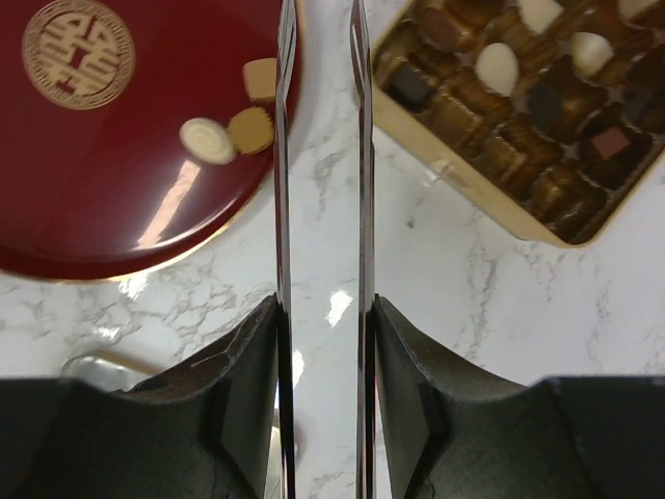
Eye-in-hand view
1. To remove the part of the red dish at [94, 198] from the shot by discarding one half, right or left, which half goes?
left
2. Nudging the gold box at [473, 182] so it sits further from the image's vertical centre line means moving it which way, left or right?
right
